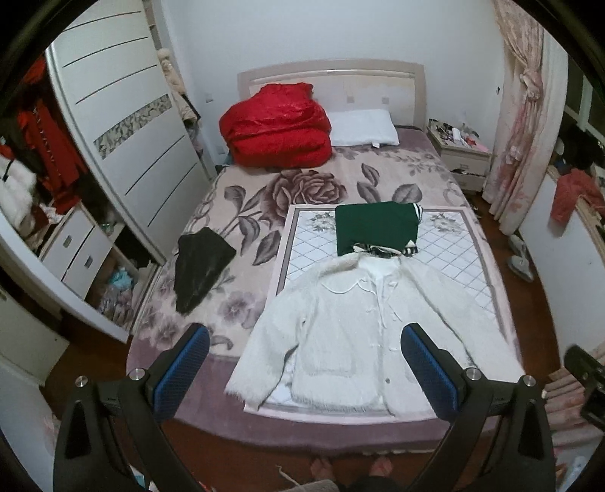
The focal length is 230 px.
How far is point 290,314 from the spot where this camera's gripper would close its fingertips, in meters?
0.608

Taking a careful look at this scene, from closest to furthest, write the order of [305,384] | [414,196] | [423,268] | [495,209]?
[305,384], [423,268], [414,196], [495,209]

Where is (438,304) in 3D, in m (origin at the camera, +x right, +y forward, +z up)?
(0.429, 0.646, -0.150)

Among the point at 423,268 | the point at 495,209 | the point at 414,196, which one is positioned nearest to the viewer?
the point at 423,268

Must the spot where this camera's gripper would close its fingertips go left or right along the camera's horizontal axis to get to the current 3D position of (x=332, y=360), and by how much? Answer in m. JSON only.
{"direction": "right", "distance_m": 0.075}

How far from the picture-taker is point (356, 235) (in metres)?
0.825

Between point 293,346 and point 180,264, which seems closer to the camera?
point 293,346

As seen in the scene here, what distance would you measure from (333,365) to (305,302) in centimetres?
22.7

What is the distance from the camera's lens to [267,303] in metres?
0.756

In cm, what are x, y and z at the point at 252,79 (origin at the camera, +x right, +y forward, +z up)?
(-38.9, 124.7, 129.1)

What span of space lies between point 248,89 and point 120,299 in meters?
1.730

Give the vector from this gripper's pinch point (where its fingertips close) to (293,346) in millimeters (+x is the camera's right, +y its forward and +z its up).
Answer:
(-38, 520, -227)

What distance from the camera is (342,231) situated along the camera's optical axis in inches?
33.52

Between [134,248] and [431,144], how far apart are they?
215.8 centimetres

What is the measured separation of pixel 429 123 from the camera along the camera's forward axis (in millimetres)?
1386

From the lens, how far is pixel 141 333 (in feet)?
2.347

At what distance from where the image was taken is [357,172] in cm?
115.8

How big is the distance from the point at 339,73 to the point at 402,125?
0.619m

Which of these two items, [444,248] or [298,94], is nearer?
[444,248]

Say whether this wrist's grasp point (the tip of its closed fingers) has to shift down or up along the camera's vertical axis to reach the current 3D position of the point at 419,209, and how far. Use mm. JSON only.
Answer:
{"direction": "up", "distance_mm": 243}

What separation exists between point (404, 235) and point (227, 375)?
0.778 m

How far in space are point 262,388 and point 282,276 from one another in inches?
15.51

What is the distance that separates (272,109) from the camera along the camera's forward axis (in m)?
1.041

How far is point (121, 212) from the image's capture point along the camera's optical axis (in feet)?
3.294

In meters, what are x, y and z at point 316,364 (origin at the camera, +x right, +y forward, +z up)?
(0.028, 0.604, -0.301)

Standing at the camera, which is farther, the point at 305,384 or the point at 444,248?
the point at 444,248

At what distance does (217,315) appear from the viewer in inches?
29.62
